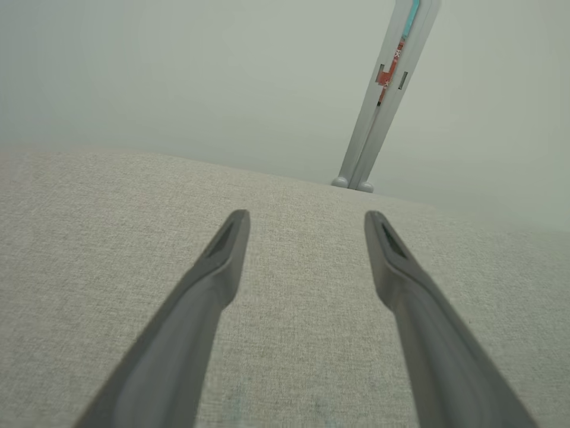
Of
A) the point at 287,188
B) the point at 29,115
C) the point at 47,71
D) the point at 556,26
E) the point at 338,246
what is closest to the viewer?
the point at 338,246

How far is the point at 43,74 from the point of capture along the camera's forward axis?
0.587m

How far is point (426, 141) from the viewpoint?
0.641 meters

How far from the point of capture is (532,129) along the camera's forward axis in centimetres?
61.1

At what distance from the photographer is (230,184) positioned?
34.1cm

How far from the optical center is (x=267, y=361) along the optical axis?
0.182 m

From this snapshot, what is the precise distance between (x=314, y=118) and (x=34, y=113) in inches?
24.58

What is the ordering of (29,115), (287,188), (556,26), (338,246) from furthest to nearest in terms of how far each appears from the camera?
(29,115) → (556,26) → (287,188) → (338,246)

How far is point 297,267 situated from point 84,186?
225 millimetres

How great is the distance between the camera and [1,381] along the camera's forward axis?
14.9 cm

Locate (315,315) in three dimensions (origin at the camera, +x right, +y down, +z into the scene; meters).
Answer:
(0.023, 0.074, 0.213)

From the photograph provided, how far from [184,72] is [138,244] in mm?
467

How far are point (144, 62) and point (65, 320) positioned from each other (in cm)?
55.4

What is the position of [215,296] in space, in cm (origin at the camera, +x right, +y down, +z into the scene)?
(-1.8, 2.1, 7.7)

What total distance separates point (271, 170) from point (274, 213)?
40.8 cm

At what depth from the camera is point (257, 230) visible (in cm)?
27.7

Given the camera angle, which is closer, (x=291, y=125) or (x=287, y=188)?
(x=287, y=188)

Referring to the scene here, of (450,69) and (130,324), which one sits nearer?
(130,324)

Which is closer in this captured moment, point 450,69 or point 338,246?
point 338,246

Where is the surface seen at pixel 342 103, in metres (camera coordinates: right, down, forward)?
(0.123, -0.237, 0.601)

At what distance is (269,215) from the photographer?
0.300m

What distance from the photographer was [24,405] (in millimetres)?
143
